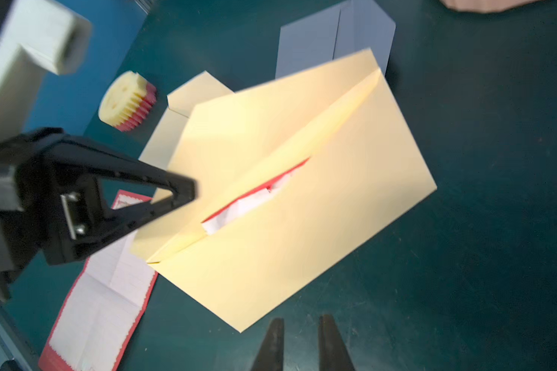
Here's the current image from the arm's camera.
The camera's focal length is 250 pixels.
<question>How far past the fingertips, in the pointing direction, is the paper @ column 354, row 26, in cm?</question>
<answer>around 29.9 cm</answer>
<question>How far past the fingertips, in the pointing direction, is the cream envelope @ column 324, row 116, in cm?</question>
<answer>around 11.4 cm</answer>
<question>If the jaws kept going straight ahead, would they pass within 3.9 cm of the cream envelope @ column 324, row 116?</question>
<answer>no</answer>
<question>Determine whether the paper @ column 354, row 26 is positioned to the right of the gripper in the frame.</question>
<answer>yes</answer>
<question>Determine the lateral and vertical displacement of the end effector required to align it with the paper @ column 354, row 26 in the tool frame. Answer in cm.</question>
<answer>right 7.2 cm, up 11.6 cm</answer>
